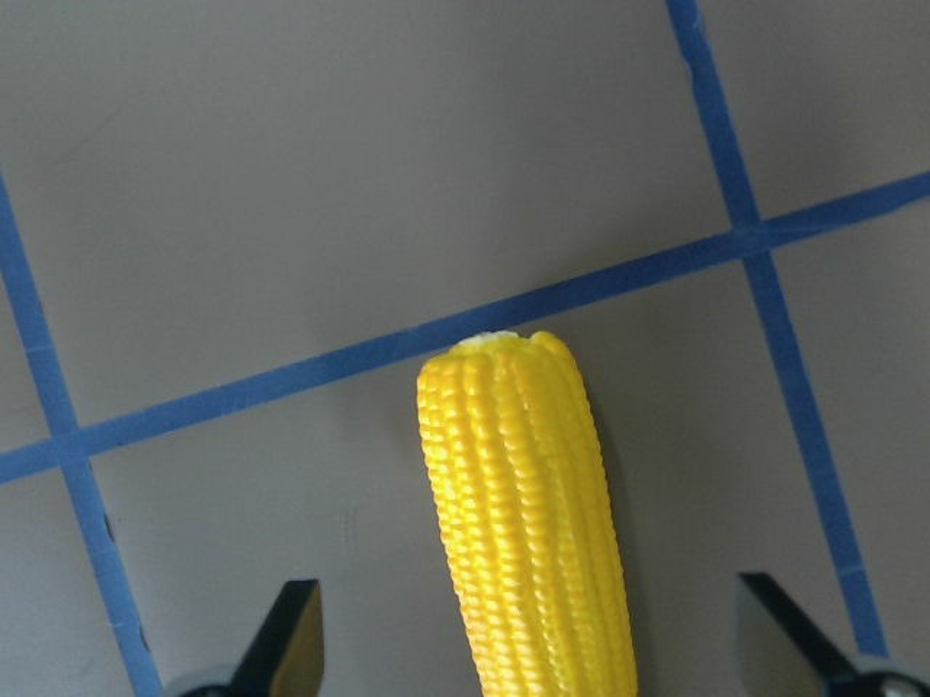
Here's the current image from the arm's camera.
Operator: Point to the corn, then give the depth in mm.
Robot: (529, 510), 185 mm
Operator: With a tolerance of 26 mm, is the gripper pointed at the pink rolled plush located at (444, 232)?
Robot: I can't spot any pink rolled plush.
